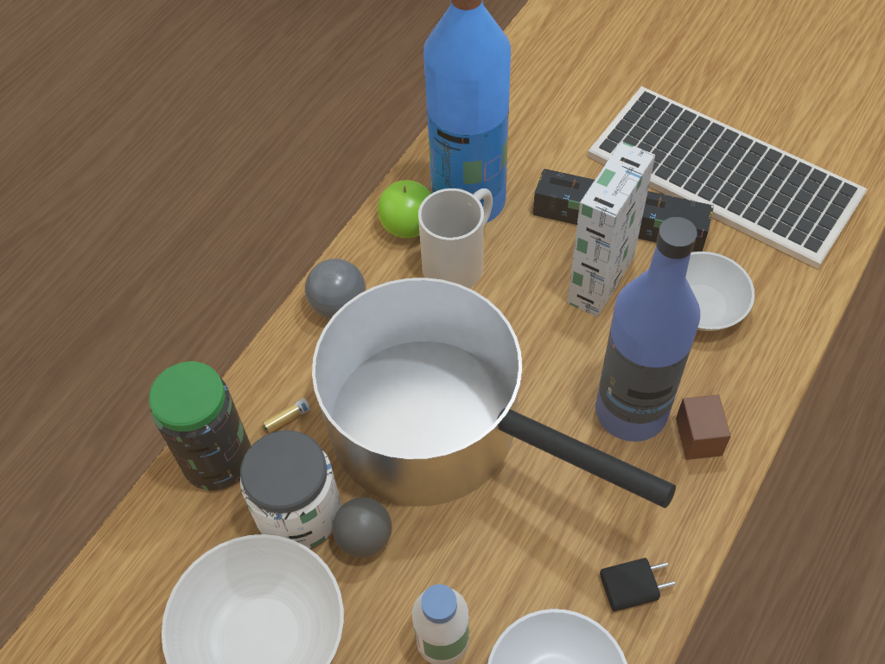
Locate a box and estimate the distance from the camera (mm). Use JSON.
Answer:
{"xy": [609, 227], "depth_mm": 1033}

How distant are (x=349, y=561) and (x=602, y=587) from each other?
0.244m

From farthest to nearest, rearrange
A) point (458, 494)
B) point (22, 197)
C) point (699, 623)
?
point (22, 197) > point (699, 623) > point (458, 494)

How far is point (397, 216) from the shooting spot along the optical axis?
3.891 feet

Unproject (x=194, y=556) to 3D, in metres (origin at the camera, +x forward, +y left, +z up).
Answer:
(1.031, 0.241, -0.219)

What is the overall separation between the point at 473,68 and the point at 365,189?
1.344 m

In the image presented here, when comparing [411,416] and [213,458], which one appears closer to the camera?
[213,458]

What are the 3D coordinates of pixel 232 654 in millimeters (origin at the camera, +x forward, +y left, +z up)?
(975, 194, -298)

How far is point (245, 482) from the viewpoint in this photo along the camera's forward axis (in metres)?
0.958

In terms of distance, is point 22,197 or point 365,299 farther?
point 22,197

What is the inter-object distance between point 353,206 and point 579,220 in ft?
4.405

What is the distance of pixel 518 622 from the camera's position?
95.5 centimetres

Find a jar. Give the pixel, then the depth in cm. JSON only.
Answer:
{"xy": [200, 424], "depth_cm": 95.5}

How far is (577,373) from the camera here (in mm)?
1129

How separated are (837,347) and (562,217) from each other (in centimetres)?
110.5

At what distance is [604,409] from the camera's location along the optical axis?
42.02 inches

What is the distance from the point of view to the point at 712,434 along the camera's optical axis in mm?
1036

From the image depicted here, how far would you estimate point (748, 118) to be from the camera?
1317 millimetres

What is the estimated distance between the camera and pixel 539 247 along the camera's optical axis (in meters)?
1.219
